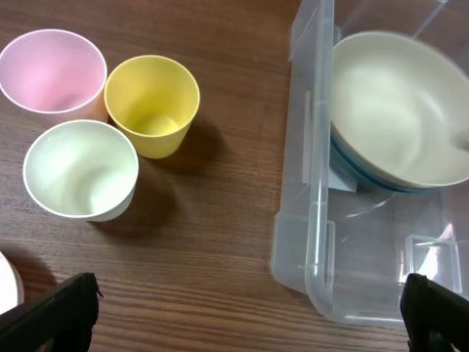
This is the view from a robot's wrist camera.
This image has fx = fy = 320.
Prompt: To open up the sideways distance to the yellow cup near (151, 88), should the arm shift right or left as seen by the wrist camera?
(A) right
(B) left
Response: (A)

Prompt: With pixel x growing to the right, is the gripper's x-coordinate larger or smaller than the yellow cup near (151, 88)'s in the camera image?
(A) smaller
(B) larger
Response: (B)

